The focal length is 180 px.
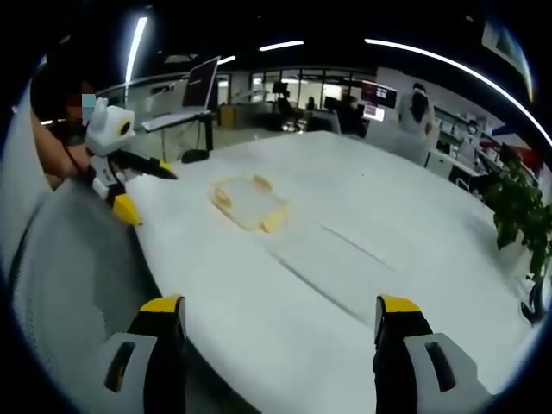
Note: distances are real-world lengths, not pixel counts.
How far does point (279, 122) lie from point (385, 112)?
2.718 metres

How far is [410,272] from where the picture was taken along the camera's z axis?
9.03 inches

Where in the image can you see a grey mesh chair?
(69, 259)

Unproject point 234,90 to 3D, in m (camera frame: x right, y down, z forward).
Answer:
(-1.332, -3.630, 4.466)

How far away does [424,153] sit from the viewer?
1.737m

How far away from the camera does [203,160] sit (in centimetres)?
55.6

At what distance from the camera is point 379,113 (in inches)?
108.34

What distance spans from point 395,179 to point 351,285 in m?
0.508

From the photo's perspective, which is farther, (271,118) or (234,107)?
(271,118)

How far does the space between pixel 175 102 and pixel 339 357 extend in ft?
19.063

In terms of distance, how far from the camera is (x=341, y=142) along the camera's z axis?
917mm

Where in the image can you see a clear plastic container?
(248,203)

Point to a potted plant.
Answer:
(522, 216)

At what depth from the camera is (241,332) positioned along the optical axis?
0.162 meters

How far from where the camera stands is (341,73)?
12.333 ft

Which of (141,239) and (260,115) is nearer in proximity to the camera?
(141,239)

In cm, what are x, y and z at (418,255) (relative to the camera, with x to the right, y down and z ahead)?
(26.0, 8.2, 25.9)

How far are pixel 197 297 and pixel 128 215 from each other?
13.7cm

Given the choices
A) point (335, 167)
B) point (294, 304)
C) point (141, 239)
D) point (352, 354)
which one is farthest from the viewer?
point (335, 167)

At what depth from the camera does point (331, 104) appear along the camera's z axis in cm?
400.0
